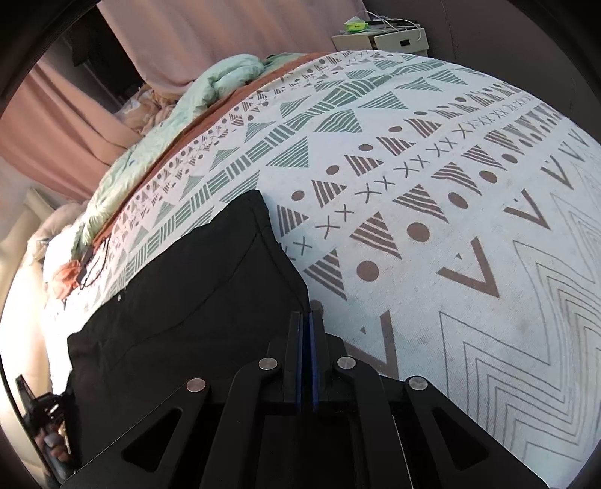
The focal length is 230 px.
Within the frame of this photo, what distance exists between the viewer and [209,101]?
633 mm

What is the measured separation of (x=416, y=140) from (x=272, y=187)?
6.71 inches

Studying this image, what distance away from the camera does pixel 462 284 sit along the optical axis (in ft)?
0.403

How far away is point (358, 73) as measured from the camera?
34.0 cm

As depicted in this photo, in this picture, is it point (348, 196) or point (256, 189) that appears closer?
point (348, 196)

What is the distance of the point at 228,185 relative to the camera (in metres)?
0.312

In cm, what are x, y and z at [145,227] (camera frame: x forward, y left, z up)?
(40.2, 33.3, 6.8)

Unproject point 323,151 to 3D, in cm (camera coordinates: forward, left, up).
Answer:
(25.2, -2.3, 12.7)

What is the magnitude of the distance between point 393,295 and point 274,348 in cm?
9.0

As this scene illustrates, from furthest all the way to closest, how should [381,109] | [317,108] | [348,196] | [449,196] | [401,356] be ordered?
[317,108] → [381,109] → [348,196] → [449,196] → [401,356]

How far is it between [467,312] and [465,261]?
3.5cm

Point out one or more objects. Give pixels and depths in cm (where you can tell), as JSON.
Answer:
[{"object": "bedspread", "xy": [431, 225], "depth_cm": 15.1}, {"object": "bedside table", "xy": [382, 39]}]

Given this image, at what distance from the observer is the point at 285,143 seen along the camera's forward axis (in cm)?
30.0

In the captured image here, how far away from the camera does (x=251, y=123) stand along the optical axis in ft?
1.279

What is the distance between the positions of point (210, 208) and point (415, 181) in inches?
10.29

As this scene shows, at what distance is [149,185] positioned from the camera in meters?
0.498

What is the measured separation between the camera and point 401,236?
16.0 cm

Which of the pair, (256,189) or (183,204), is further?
(183,204)
